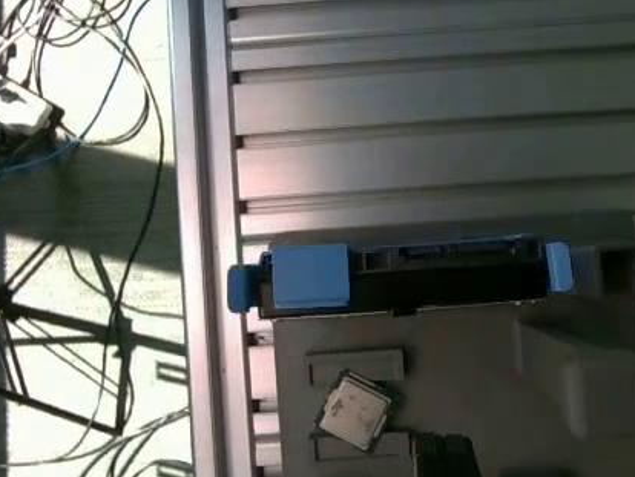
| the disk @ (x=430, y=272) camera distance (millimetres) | 210 |
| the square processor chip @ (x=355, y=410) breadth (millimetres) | 36 |
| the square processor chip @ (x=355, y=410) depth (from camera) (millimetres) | 342 |
